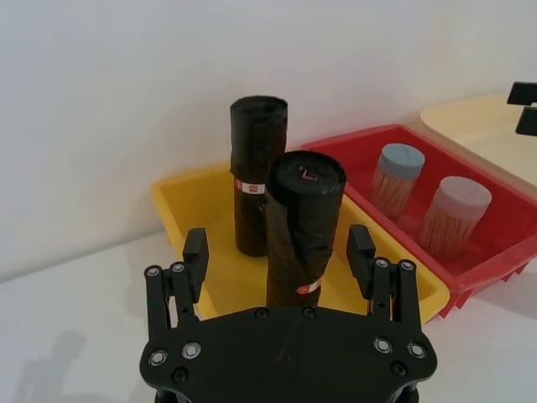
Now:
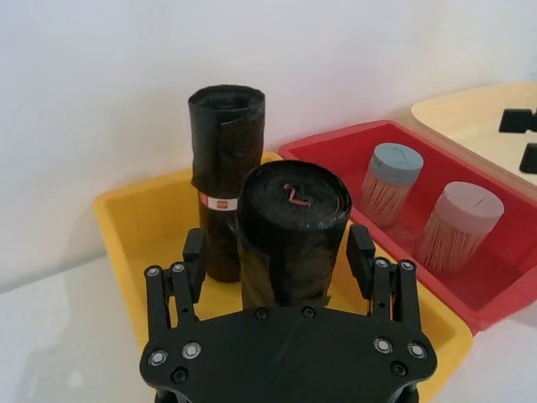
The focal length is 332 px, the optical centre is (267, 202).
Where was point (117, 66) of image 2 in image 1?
[175, 82]
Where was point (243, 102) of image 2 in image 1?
[271, 109]
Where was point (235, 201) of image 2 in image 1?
[263, 186]
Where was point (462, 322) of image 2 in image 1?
[442, 283]
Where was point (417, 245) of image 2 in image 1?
[419, 232]
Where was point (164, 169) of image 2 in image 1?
[205, 163]
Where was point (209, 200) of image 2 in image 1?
[243, 185]
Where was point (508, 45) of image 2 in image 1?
[517, 54]
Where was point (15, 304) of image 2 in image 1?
[90, 267]
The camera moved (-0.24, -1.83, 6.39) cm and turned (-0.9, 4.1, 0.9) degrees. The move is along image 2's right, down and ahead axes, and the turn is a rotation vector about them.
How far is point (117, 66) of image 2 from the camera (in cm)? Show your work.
Match in image 1: (175, 82)
Lens distortion: small
Without the rotation = (175, 82) rotated by (0.9, -4.1, -0.9) degrees = (146, 75)
Parallax in x = 146 - 117 = 29 px
Pixels from centre = 146 - 267 = -121 px
Depth = (focal length * move right - pixels from centre * move ahead) / parallax = (332 * (-0.24) - (-121) * 6.39) / 29 = (-79.68 - (-773.19)) / 29 = 693.51 / 29 = 23.9 cm
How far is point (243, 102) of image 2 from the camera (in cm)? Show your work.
Match in image 1: (271, 109)
Lens distortion: small
Without the rotation = (271, 109) rotated by (0.9, -4.1, -0.9) degrees = (246, 103)
Parallax in x = 246 - 243 = 3 px, too small to triangulate
Depth ~ 21.8 cm
